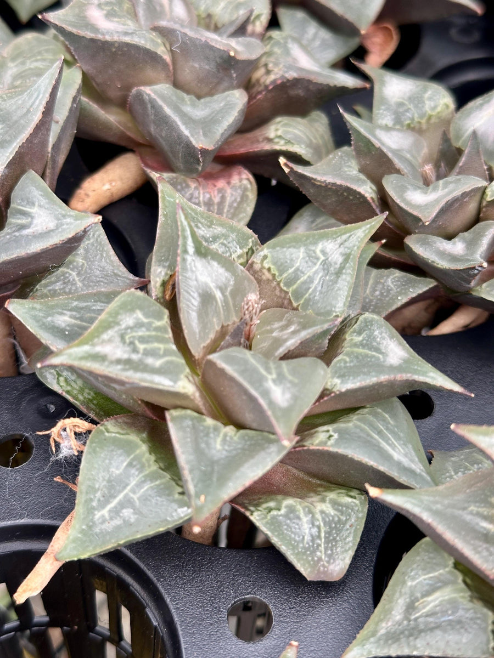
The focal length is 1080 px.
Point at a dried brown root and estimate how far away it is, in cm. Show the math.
Pixel: (45, 565)
Edges: (19, 605), (73, 511)
Apparent size = √((73 - 19)² + (605 - 511)²) = 108 px
True size ≈ 1.9 cm
Distance = focal length · true size / apparent size = 1080 · 1.9 / 108 = 19.0 cm
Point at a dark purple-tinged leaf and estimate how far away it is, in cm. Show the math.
Pixel: (134, 353)
Edges: (91, 328), (200, 399)
Apparent size = √((200 - 91)² + (399 - 328)²) = 130 px
True size ≈ 2.1 cm
Distance = focal length · true size / apparent size = 1080 · 2.1 / 130 = 17.4 cm
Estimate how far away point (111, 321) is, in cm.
17.5
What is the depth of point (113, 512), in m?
0.172
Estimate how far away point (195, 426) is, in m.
0.174
